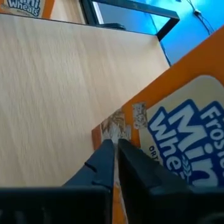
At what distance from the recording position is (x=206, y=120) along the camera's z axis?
0.074 m

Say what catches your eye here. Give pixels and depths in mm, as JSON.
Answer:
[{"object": "orange box", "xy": [208, 125], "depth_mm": 74}]

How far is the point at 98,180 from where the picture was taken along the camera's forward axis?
0.204 ft

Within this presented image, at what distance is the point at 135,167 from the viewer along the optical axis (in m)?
0.073

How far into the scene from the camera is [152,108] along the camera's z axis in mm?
96

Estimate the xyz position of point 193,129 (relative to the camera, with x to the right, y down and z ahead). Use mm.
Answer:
(31, 7, 78)

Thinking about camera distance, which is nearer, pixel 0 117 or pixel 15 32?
pixel 0 117

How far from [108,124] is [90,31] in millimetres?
106

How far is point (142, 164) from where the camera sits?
0.075 meters

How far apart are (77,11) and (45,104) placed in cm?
33.8

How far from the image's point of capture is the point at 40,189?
0.035 metres

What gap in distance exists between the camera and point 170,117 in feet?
0.286

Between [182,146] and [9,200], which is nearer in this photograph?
[9,200]

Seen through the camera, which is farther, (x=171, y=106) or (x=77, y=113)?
(x=77, y=113)

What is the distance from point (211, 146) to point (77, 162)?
88 mm

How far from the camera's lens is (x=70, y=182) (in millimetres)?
60

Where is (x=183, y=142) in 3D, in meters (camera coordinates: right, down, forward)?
(0.028, 0.012, 0.082)

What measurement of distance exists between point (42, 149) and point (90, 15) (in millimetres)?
353
